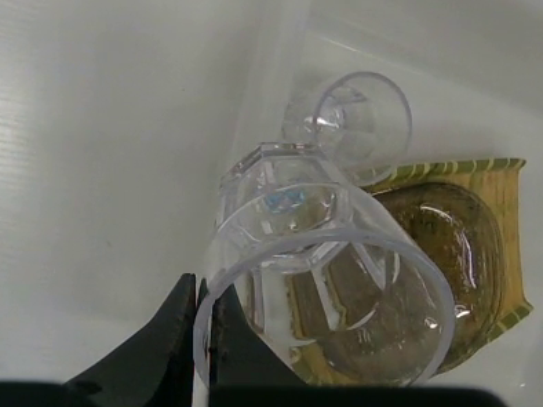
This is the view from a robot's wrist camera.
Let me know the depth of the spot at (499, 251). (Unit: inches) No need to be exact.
17 inches.
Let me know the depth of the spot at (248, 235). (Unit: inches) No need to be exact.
7 inches.
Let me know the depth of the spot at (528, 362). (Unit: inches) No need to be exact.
20 inches.
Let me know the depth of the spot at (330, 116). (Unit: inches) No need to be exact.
15 inches.
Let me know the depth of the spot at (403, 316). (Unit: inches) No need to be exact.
9 inches.
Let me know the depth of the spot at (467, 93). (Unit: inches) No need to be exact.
17 inches.
